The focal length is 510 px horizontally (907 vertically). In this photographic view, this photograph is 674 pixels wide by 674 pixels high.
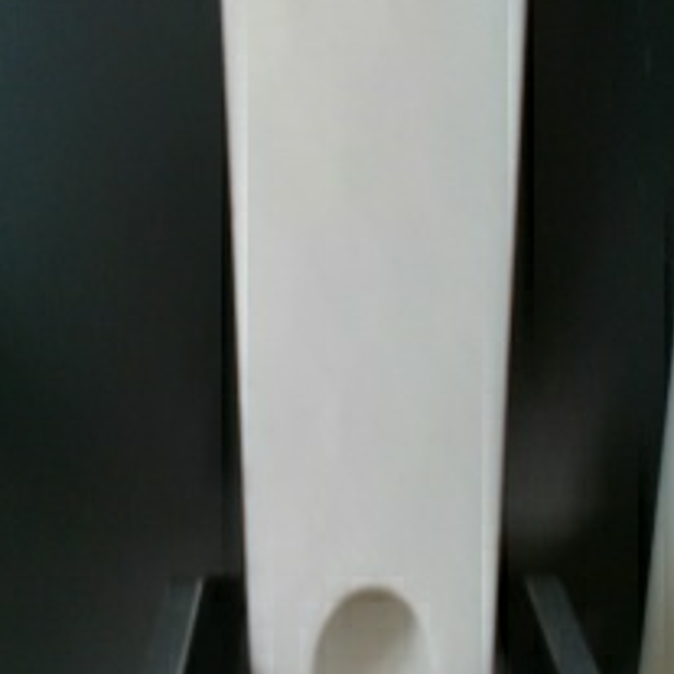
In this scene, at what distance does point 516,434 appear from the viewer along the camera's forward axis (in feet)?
0.312

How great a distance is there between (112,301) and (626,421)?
9.3 cm

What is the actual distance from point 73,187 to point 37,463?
1.19 inches

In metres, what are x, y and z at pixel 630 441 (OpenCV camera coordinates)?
(0.054, 0.011, 0.096)

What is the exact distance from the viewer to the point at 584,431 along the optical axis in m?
0.095

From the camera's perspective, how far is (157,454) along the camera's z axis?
0.308 feet

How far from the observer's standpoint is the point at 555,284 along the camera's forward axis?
9.1 centimetres

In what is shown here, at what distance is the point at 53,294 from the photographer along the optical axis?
8.9 centimetres

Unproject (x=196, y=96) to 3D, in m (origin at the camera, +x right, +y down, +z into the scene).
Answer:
(-0.023, -0.022, 0.084)

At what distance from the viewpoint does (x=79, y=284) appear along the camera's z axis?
8.9 centimetres

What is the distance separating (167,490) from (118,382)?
14mm

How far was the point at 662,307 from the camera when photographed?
92 mm

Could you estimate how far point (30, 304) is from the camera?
0.292 ft
